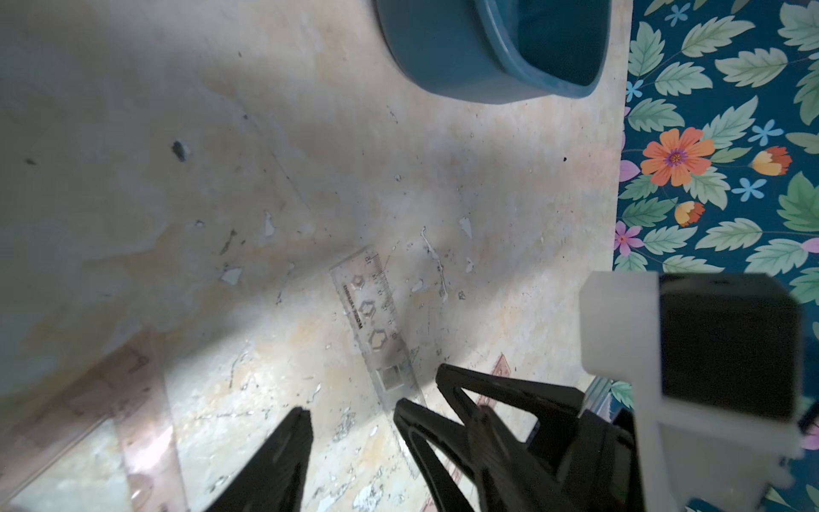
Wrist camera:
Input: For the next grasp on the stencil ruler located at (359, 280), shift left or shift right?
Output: Left
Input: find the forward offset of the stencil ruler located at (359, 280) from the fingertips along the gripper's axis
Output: 7.5 cm
